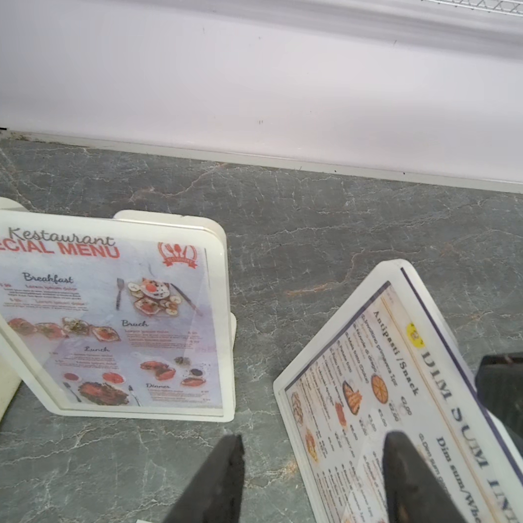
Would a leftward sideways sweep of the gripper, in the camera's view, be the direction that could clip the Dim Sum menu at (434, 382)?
no
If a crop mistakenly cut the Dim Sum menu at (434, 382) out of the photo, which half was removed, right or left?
right
